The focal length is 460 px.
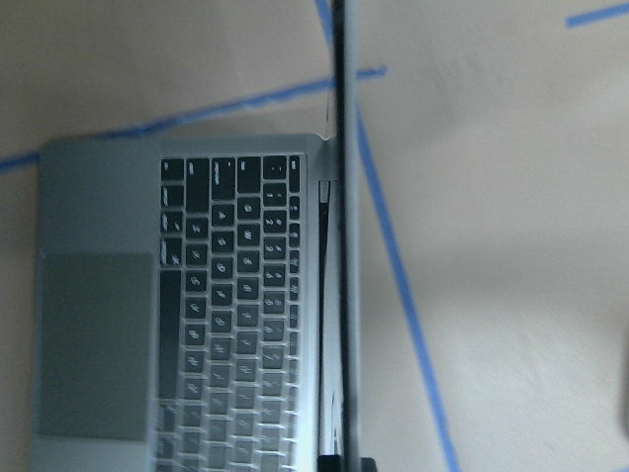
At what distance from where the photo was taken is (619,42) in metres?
0.407

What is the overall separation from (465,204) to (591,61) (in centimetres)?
17.4

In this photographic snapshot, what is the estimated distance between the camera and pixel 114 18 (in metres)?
0.352

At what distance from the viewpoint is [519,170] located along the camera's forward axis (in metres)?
0.391

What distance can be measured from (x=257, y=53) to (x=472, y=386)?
0.321 meters

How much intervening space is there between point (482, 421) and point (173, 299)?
269 millimetres

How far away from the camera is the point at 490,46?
39.1 centimetres

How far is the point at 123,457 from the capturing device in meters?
0.342

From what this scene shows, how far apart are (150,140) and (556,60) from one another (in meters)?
0.347

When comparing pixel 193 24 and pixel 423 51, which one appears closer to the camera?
pixel 193 24

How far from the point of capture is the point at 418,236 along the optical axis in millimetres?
378

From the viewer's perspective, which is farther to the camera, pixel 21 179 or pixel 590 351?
pixel 590 351

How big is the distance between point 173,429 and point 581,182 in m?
0.392

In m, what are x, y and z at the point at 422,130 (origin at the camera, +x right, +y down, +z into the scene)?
(0.090, -0.088, 0.381)

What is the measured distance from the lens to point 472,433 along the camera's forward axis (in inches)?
14.84

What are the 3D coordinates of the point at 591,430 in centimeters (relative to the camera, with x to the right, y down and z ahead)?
(23.9, 16.8, 39.4)

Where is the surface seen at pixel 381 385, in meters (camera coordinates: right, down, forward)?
(0.053, 0.119, 0.366)

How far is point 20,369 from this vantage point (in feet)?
1.100

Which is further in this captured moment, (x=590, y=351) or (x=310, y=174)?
(x=590, y=351)

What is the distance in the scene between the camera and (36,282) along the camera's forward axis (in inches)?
13.33

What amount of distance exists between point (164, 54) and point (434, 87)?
0.218 metres
